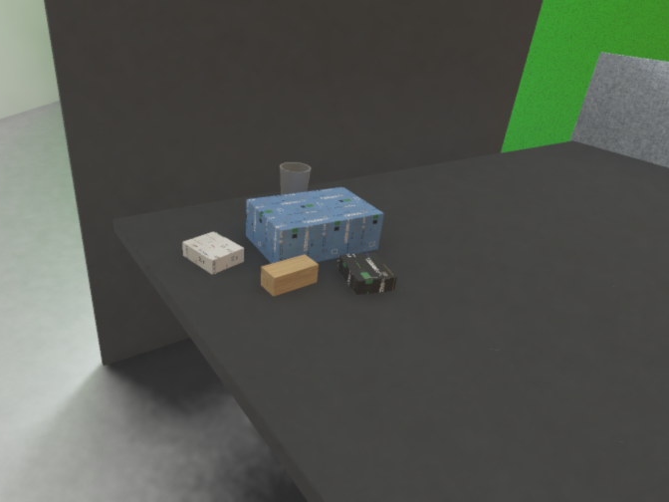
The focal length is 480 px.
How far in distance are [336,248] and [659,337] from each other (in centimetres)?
54.7

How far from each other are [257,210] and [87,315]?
1.115 m

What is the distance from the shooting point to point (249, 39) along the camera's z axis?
1.293m

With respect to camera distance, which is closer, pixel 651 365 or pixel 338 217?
pixel 651 365

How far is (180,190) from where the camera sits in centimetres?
136.0

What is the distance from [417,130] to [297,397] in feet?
4.860

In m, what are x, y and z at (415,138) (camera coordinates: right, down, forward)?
(0.314, -0.436, 1.882)

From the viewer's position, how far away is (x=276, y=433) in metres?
0.535

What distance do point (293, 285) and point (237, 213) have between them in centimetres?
31.7

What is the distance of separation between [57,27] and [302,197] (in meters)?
0.662

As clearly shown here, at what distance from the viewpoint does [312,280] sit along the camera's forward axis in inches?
32.16

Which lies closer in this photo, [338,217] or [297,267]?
[297,267]

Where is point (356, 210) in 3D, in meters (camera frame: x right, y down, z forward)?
(0.042, -0.077, 0.919)

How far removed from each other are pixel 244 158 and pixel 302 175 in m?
0.516

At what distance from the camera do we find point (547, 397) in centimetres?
63.9

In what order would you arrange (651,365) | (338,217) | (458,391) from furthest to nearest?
(338,217), (651,365), (458,391)

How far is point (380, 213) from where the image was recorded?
91.9 centimetres

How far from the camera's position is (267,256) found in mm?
874

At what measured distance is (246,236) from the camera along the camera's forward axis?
3.110 feet

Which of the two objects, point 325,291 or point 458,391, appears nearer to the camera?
point 458,391

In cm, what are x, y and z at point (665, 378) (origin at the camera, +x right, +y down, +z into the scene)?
(46.8, 18.1, 70.3)

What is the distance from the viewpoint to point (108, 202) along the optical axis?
124.4 centimetres

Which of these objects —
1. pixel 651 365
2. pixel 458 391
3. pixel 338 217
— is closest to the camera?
pixel 458 391
